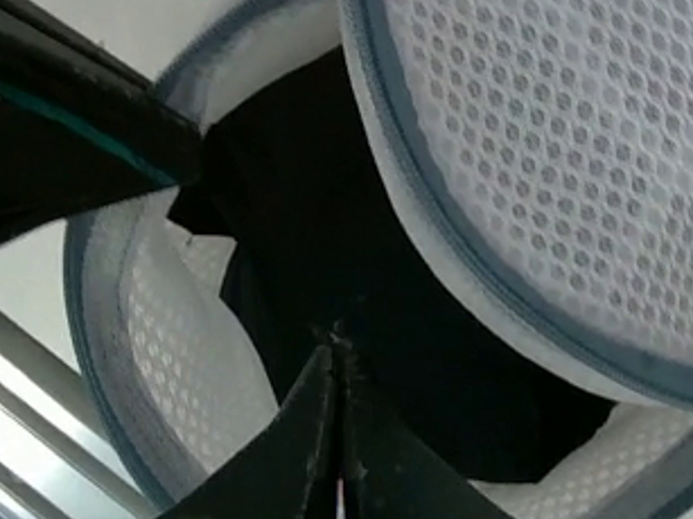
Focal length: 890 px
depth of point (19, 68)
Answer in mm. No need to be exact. 123mm
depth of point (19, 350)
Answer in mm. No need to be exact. 341mm
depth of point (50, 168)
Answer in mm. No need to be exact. 139mm
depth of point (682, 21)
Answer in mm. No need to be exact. 156mm
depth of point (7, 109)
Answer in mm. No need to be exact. 128mm
